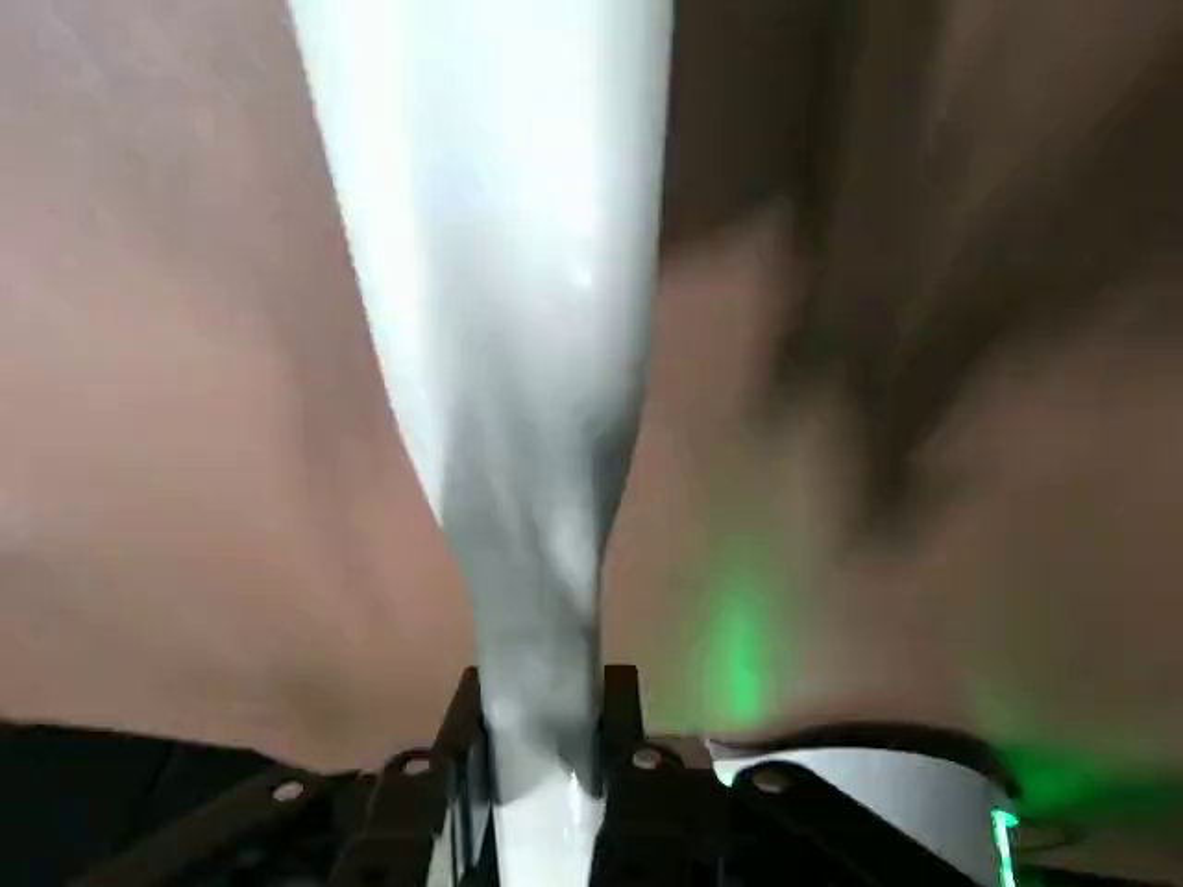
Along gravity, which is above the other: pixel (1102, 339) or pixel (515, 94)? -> pixel (515, 94)
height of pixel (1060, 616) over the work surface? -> approximately 0 millimetres
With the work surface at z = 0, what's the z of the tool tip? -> approximately 88 millimetres
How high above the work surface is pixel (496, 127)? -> approximately 77 millimetres
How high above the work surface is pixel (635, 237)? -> approximately 75 millimetres
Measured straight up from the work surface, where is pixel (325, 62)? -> approximately 74 millimetres
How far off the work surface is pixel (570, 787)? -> approximately 109 millimetres
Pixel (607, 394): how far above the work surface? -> approximately 81 millimetres
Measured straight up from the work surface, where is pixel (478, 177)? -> approximately 78 millimetres
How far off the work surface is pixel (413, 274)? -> approximately 81 millimetres
